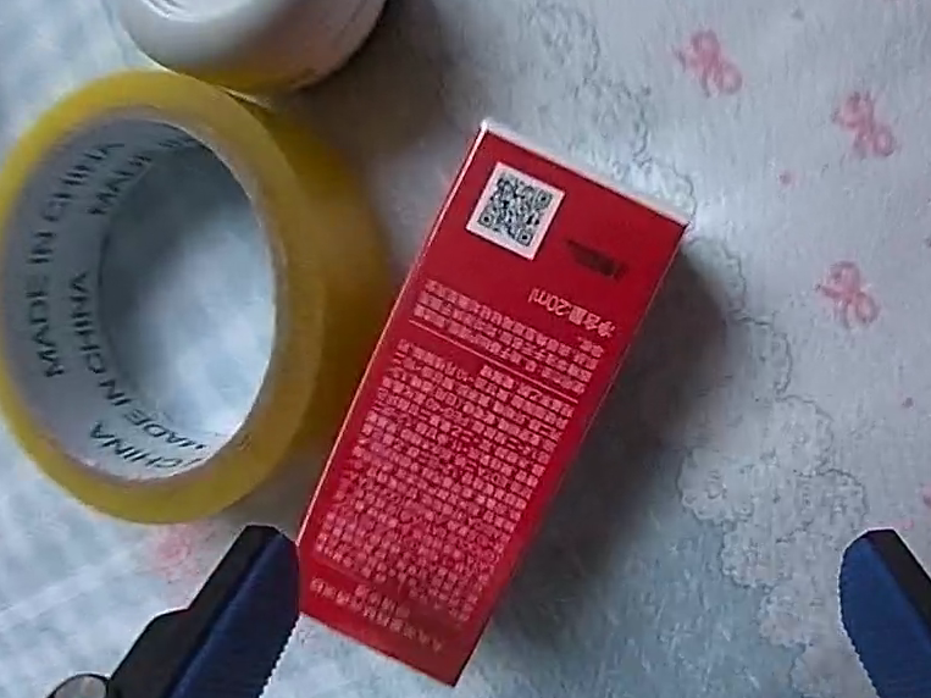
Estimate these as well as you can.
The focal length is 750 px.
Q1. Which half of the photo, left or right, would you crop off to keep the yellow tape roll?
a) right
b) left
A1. a)

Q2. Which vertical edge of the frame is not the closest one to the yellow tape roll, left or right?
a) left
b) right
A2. b)

